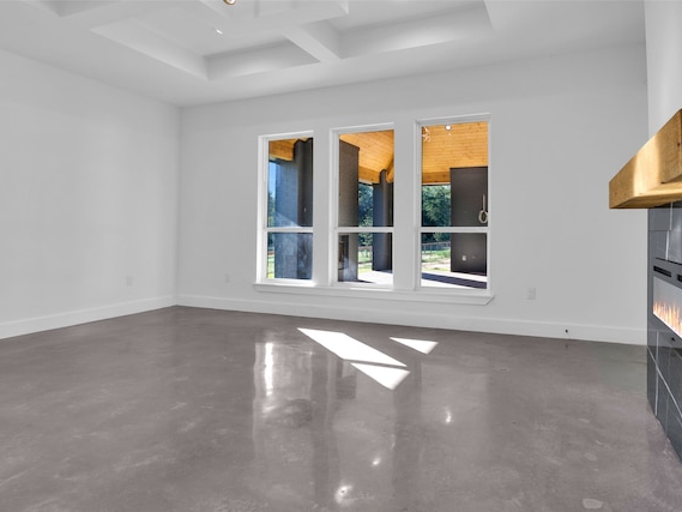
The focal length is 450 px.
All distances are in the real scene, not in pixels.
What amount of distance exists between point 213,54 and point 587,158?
4348 millimetres

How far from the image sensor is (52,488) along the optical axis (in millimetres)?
1827

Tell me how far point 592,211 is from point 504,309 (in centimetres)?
133

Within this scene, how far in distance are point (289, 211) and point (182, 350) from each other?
2751 millimetres

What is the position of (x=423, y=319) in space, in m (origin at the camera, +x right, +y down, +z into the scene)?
(0.96, 0.74, 5.28)

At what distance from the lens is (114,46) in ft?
14.9

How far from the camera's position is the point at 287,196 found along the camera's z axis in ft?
20.8

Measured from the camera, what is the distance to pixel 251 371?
346 centimetres

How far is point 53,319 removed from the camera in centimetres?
507

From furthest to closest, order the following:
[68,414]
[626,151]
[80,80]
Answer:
[80,80] → [626,151] → [68,414]

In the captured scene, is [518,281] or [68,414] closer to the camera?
[68,414]

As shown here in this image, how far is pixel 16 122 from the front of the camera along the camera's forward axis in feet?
15.3

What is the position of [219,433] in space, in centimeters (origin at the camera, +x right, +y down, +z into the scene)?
(-63, 92, 235)

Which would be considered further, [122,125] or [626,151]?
[122,125]

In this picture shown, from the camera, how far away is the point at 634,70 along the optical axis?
4.42 meters

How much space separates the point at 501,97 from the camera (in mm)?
4945

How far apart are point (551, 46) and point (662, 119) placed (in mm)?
2484

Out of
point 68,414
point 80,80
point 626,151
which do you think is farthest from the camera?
point 80,80

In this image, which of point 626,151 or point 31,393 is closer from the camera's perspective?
point 31,393

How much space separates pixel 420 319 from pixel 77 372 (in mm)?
3471

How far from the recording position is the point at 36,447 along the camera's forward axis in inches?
85.8

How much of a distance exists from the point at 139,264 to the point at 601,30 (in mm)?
5944

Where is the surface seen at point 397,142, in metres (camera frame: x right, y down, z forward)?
(0.67, -1.36, 5.42)
